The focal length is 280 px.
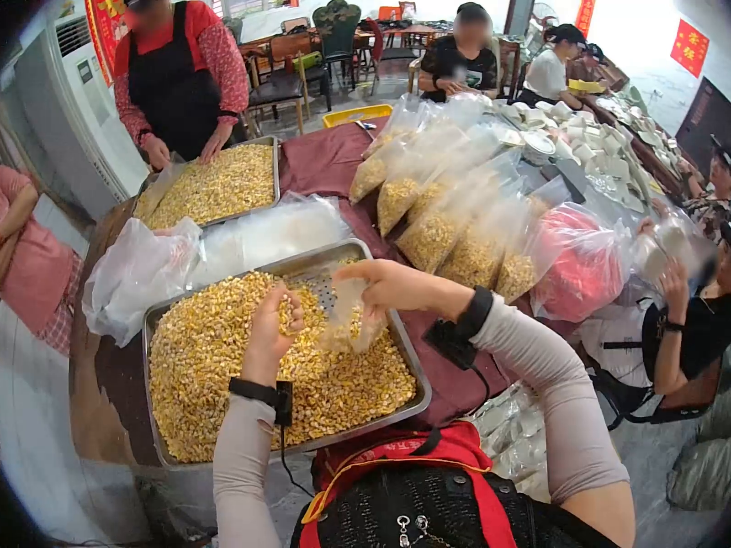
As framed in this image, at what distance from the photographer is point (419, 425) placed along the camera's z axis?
467 millimetres

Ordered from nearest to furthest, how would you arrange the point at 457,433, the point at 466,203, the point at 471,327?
the point at 471,327
the point at 457,433
the point at 466,203

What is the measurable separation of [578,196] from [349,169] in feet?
2.285

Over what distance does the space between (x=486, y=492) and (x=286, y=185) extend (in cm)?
84.4

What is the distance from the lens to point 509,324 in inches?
10.57

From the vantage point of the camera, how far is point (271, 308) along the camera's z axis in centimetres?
38.2

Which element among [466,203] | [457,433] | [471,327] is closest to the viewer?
[471,327]

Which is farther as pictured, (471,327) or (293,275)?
(293,275)

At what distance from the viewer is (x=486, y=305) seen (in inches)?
11.09

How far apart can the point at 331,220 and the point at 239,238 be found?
9.40 inches

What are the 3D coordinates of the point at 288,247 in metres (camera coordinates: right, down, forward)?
(-0.181, -0.062, 0.634)

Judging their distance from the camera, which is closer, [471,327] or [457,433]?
[471,327]

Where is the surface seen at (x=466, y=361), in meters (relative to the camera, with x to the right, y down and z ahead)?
(0.121, 0.105, 0.310)

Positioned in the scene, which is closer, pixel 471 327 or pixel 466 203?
pixel 471 327

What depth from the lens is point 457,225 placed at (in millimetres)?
567

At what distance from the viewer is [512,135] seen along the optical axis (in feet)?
2.426

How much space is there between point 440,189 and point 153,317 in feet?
2.566

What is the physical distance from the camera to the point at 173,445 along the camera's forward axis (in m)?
0.392

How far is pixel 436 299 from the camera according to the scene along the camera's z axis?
0.971 ft

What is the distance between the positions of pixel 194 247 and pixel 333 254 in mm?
368

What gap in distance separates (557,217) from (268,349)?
68.0cm

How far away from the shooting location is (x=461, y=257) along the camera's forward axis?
1.864 feet

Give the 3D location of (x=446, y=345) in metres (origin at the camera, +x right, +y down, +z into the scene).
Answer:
(0.094, 0.084, 0.311)
